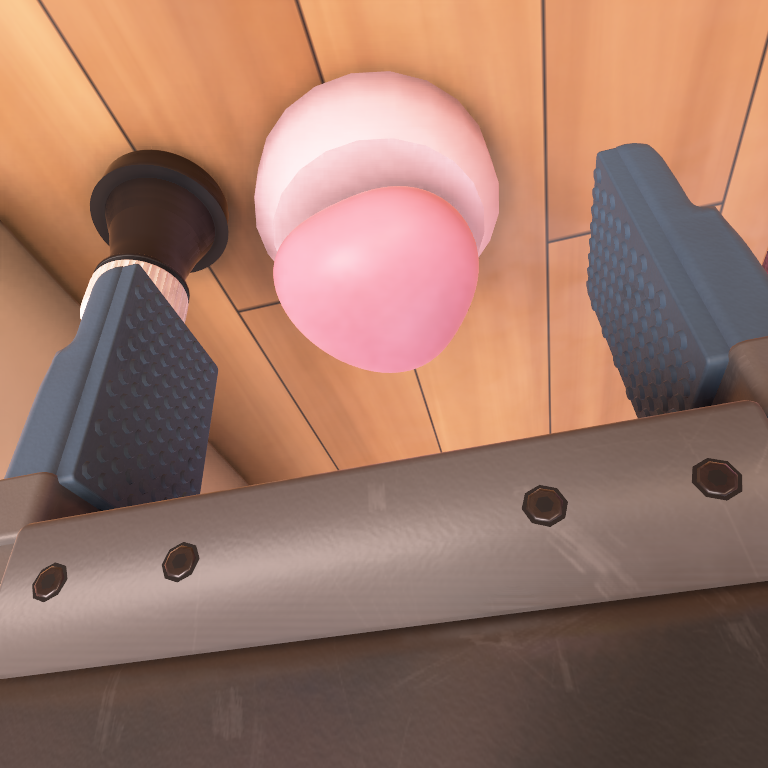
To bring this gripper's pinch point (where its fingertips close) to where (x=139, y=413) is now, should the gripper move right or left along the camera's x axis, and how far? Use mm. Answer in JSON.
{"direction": "left", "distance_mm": 45}

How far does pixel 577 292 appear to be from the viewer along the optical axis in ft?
0.99

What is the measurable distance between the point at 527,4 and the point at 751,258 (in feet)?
0.51

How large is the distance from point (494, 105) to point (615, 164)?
13.5 cm

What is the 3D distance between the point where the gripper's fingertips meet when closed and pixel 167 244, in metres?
0.12

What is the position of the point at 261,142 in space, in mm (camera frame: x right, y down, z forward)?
(-49, -96, 226)

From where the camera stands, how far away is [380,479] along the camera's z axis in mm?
69

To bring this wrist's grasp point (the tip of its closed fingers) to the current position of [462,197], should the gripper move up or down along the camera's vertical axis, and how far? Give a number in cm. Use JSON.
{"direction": "up", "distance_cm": 4.6}

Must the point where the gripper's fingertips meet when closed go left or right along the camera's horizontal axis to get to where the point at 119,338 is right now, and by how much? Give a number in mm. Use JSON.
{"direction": "left", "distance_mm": 49}

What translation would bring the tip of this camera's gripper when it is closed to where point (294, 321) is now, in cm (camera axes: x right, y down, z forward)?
(-3.1, 0.1, 7.8)

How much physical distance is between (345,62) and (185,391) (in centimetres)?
14.2

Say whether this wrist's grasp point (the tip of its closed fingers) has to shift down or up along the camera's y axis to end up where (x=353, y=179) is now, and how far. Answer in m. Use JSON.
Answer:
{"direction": "up", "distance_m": 0.049}

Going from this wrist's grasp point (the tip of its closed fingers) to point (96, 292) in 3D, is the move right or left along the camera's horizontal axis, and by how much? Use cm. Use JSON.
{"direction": "left", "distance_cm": 5.7}

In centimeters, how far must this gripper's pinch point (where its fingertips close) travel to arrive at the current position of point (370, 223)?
5.4

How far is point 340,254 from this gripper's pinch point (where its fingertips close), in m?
0.05

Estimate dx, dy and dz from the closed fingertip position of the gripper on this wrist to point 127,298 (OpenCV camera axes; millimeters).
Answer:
(-50, 7, -14)

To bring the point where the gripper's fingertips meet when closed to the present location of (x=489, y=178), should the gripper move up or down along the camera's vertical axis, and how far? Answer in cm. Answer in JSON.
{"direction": "up", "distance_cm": 5.4}

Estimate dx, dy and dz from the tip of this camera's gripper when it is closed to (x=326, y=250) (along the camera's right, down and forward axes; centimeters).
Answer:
(-1.6, -1.8, 5.0)

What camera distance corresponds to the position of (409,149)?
0.20 meters

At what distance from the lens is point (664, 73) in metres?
0.21
